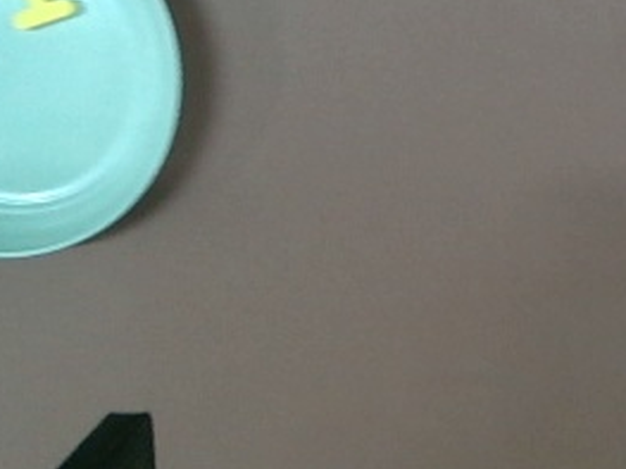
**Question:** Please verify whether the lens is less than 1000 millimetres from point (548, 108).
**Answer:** yes

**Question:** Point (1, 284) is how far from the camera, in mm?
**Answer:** 562

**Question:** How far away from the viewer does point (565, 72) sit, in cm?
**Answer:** 47.1

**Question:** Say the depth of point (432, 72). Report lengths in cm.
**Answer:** 48.3

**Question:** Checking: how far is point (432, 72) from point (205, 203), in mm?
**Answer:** 144

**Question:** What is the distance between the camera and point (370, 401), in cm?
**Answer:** 55.1

